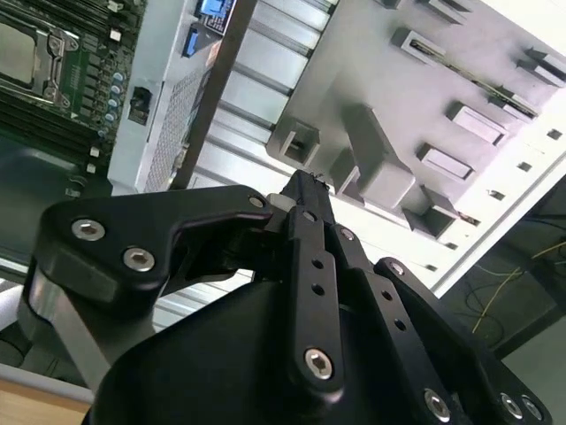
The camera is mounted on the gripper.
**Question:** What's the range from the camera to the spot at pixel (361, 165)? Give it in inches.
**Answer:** That's 10.2 in.

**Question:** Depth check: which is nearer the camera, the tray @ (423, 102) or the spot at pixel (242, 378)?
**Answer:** The spot at pixel (242, 378) is nearer.

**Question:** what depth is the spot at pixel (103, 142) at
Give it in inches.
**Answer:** About 13.7 in from the camera.

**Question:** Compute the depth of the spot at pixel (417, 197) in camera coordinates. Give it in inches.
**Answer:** It's roughly 15.3 in from the lens.

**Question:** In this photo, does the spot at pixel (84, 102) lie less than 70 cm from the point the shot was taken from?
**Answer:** Yes.

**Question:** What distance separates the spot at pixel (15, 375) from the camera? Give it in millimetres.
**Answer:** Close to 887 mm.

